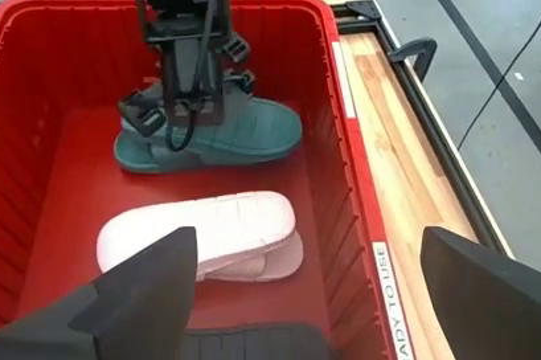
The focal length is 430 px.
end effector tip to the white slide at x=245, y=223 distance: 0.399 m.
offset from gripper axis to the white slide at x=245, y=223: Left 0.047 m; down 0.185 m.
